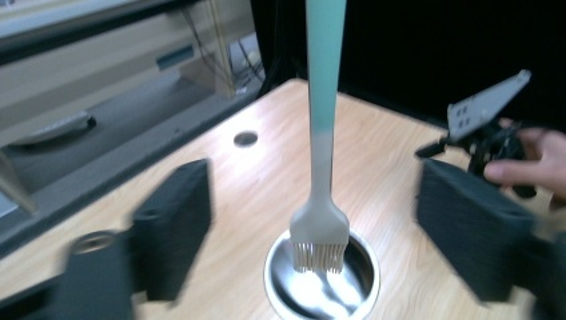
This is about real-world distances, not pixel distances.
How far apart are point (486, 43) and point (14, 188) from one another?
173.1 cm

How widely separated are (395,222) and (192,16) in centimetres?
147.9

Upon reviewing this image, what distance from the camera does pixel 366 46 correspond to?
0.950 meters

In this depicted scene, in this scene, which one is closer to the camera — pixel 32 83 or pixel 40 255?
pixel 40 255

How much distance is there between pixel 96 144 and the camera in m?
1.620

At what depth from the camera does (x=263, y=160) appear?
53.7 cm

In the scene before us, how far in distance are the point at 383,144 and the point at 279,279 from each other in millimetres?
318

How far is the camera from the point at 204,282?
377mm

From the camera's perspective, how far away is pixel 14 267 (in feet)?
1.351

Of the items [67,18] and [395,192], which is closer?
[395,192]

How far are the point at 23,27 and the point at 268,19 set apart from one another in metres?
1.068

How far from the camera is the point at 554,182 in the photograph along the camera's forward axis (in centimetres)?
30.2

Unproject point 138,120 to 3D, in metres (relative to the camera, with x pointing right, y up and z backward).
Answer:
(-0.889, 0.243, -1.769)

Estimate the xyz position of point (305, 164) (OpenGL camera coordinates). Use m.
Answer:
(0.039, -0.008, -0.521)

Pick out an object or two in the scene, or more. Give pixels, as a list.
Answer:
- brush (326, 134)

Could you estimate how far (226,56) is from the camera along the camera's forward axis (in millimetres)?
1716

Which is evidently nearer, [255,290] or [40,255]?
[255,290]

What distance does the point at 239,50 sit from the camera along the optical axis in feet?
7.442
